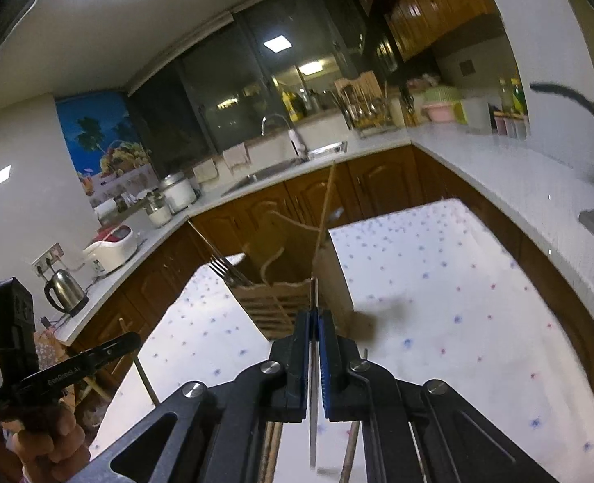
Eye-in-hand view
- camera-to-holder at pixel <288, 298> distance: 0.310 meters
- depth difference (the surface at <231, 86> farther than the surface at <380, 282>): 1.331 meters
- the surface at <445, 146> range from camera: 0.767 meters
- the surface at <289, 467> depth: 0.189 meters
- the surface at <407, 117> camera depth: 1.346 meters
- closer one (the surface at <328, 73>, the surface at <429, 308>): the surface at <429, 308>
